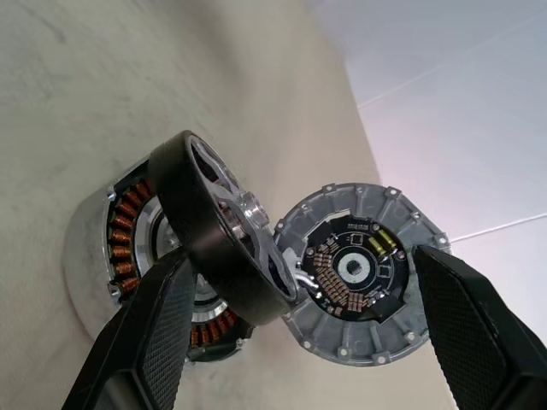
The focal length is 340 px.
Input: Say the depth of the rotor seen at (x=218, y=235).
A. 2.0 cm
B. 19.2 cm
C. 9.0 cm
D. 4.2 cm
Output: C. 9.0 cm
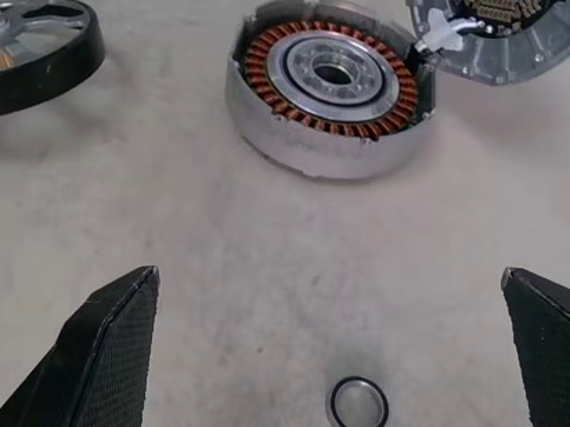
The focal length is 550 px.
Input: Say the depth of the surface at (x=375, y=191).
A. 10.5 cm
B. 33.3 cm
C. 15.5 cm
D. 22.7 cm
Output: D. 22.7 cm
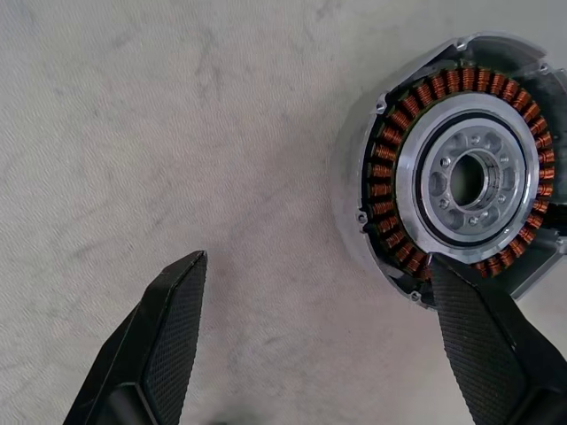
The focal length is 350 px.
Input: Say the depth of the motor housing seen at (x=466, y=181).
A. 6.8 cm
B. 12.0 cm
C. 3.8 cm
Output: B. 12.0 cm
